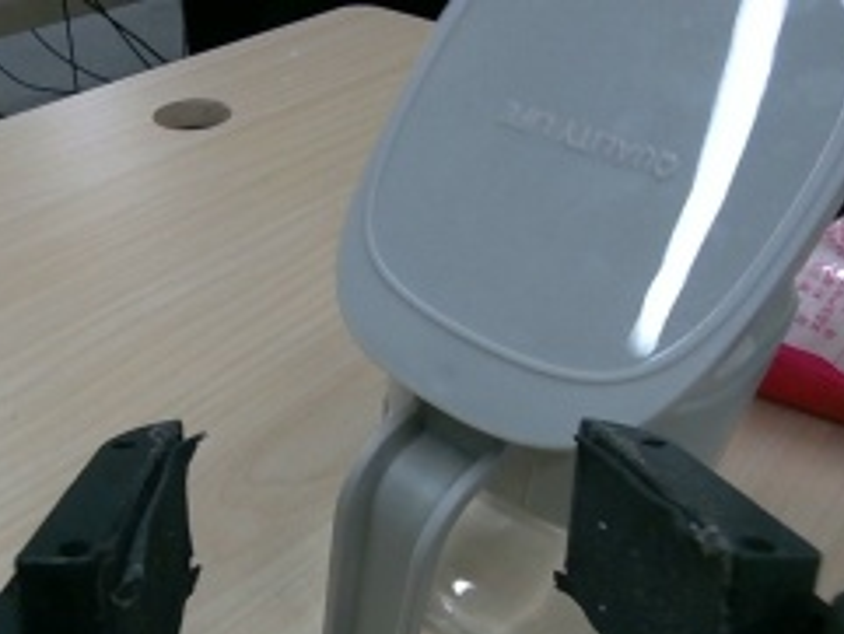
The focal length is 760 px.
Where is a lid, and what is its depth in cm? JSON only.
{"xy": [611, 194], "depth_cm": 13.3}
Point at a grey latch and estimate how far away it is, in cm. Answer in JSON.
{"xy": [393, 562], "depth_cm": 14.6}
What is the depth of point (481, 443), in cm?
14.1
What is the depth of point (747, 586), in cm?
7.0
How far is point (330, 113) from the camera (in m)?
0.48
